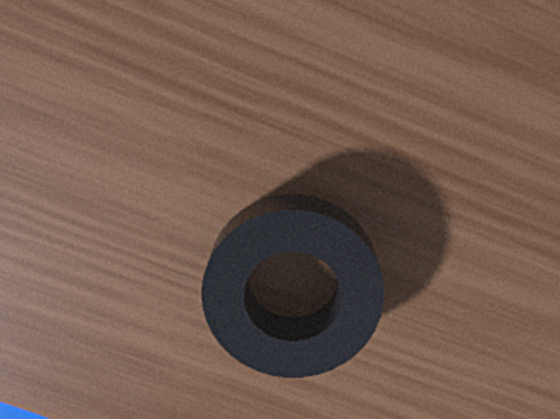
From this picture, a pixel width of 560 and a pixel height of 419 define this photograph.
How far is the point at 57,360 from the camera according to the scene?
259 millimetres

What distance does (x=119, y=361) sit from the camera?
25.9 centimetres

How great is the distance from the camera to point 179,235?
0.24 meters

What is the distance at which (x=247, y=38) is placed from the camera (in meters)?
0.23

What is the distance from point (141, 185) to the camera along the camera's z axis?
0.786 feet

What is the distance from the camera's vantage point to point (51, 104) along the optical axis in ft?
0.76

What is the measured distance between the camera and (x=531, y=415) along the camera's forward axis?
0.26 m

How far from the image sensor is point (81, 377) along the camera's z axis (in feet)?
0.86

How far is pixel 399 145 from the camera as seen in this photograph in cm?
23.4
